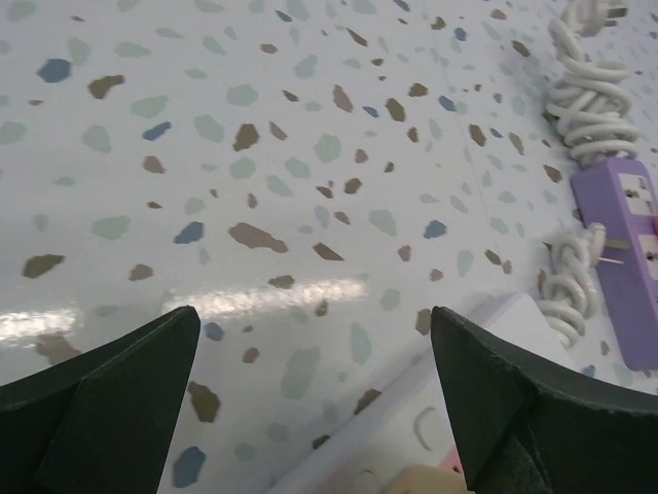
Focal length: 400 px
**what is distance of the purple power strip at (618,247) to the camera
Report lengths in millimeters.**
285 mm

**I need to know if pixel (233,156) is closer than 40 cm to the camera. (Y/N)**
Y

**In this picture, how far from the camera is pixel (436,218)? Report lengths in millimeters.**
260 mm

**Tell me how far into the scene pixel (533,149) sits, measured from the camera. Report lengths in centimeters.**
32.3 cm

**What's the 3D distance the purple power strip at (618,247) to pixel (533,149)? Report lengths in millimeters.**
98 mm

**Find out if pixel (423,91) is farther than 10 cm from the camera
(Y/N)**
Y

